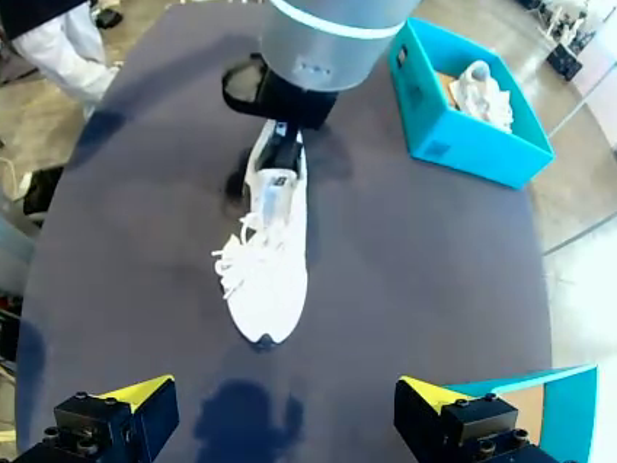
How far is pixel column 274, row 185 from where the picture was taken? 14.4 inches
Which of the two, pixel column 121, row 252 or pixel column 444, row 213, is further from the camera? Pixel column 444, row 213
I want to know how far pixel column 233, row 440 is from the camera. 12.4 inches
